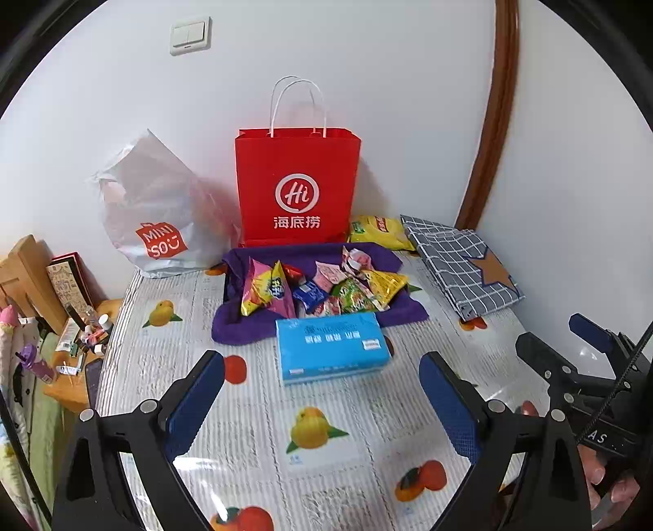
> In the actual world, the snack packets seen at 323,292 is how far from the desk seen at 253,445 (meters)? Digits only.
0.275
> From the camera, how far is the red paper bag seen at 298,184 (meters)? Digits only.
0.449
> Can you estimate how far the folded grey checked cloth seen at 461,266 is from the blue tissue pack seen at 333,347 (meters)? Digits only.
0.440
> Please compute the straight-line distance between the point at 357,142 and the point at 357,217. Report lengths in meters. Digits only.
0.236
> Judging from the image, how far is the point at 408,326 from the point at 317,189 (meters)? Digits only.
0.313
> Depth of the snack packets seen at 323,292 from the viewer (meters)? Digits only.
0.439
